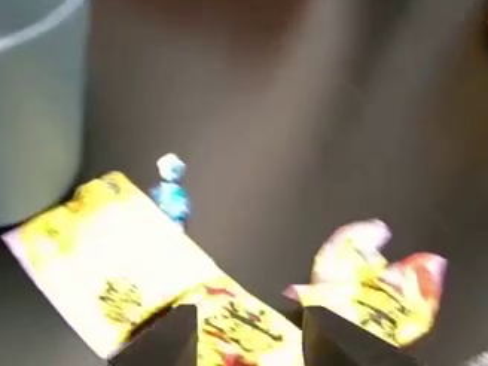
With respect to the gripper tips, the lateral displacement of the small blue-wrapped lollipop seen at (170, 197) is 3.1 centimetres to the left.
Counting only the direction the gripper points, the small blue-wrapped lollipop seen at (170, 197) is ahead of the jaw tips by 16.0 centimetres.
